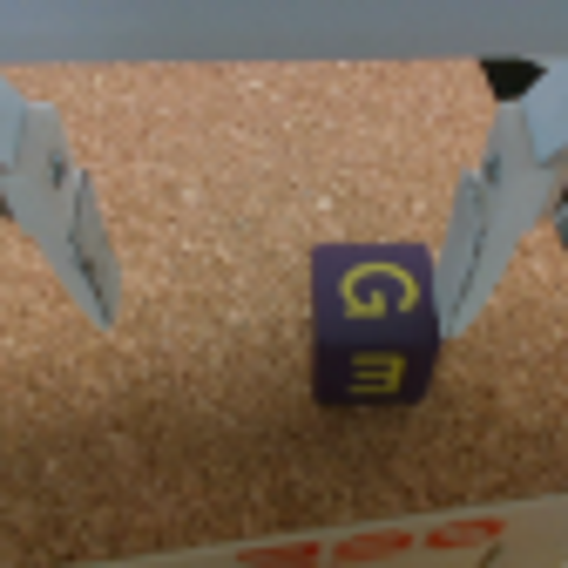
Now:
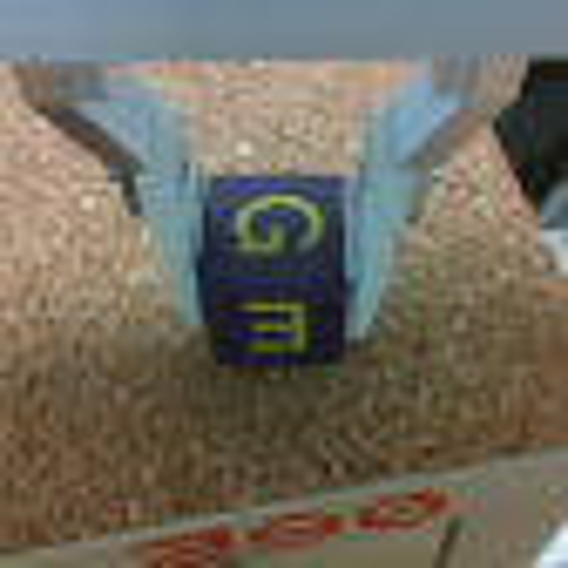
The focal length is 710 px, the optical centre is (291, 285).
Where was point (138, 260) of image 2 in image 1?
[235, 300]
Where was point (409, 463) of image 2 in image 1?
[482, 494]
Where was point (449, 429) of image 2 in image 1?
[516, 467]
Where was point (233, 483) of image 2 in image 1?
[331, 504]
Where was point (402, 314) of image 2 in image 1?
[470, 363]
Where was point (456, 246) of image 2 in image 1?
[516, 306]
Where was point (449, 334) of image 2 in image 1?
[513, 384]
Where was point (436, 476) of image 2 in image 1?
[503, 507]
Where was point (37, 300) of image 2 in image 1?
[148, 332]
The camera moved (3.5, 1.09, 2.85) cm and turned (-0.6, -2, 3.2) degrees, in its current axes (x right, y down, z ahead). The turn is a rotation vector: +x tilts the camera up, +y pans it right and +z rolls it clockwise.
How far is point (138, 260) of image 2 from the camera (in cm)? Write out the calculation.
In image 1: (235, 300)
Lens distortion: small
With the camera's turn undone = (235, 300) rotated by (0.6, 2, -3.2) degrees = (261, 295)
Disparity in x = 261 - 138 = 123 px
Pixels from centre = 261 - 291 = -30 px
Depth = (focal length × move right - pixels from centre × move ahead) / disparity = (710 × 3.5 - (-30) × 2.85) / 123 = (2485 - (-85.5)) / 123 = 2570.5 / 123 = 20.9 cm
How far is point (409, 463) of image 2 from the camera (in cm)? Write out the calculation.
In image 1: (482, 494)
Lens distortion: small
With the camera's turn undone = (482, 494) rotated by (0.6, 2, -3.2) degrees = (520, 476)
Disparity in x = 520 - 409 = 111 px
Pixels from centre = 520 - 291 = 229 px
Depth = (focal length × move right - pixels from centre × move ahead) / disparity = (710 × 3.5 - 229 × 2.85) / 111 = (2485 - 652.65) / 111 = 1832.35 / 111 = 16.5 cm
